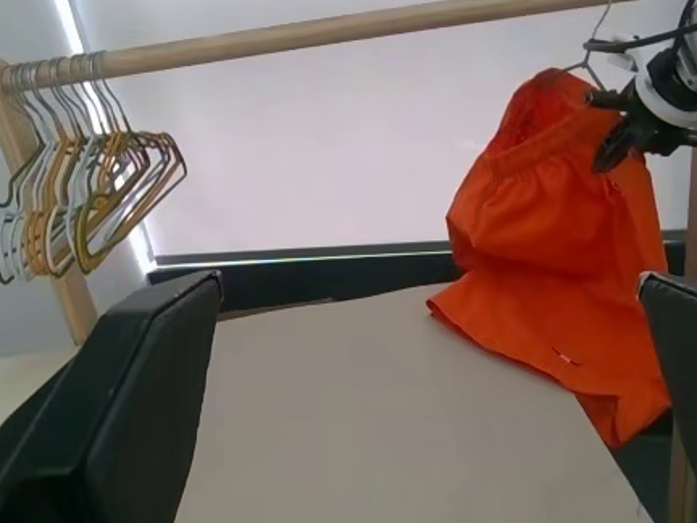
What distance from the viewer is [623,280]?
63.1cm

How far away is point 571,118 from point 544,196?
0.278 ft

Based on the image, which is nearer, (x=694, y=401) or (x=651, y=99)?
(x=694, y=401)

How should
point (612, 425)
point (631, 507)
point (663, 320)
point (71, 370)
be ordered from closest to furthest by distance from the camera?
point (71, 370) → point (663, 320) → point (631, 507) → point (612, 425)

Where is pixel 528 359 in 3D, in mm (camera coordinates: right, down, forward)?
(169, 92, 595)

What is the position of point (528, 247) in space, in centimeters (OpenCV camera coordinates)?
(18.7, -1.4, 65.6)

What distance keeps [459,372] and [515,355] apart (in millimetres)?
56

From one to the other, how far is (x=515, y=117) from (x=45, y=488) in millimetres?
659

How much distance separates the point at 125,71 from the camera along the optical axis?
28.69 inches

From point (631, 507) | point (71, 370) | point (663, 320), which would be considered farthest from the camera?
point (631, 507)

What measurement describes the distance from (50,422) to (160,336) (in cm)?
1.6

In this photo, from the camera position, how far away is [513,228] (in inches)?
25.81

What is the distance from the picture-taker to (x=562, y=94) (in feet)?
2.08

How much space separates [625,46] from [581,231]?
0.621ft

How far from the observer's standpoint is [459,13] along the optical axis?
0.66 meters

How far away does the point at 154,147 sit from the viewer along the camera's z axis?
2.799 feet

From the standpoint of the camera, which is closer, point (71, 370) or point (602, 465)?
point (71, 370)

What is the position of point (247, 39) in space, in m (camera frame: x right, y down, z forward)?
(-0.115, -0.255, 0.736)

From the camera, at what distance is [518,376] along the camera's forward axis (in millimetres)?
580

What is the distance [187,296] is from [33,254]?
0.64m

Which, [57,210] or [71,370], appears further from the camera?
[57,210]

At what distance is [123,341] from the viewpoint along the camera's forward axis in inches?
2.98

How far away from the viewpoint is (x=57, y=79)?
731mm
